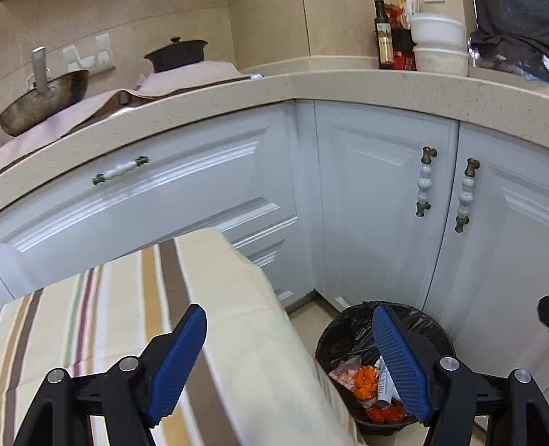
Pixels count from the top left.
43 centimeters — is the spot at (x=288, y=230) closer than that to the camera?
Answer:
no
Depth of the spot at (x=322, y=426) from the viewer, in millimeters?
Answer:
Looks like 163 millimeters.
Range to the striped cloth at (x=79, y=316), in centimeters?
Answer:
Roughly 29.9 centimeters.
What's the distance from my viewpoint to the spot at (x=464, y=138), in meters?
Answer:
I'd say 0.313 meters.
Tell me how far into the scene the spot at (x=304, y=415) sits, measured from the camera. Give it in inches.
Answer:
It's 6.8 inches away.
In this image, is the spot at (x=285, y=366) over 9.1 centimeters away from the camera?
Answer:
yes
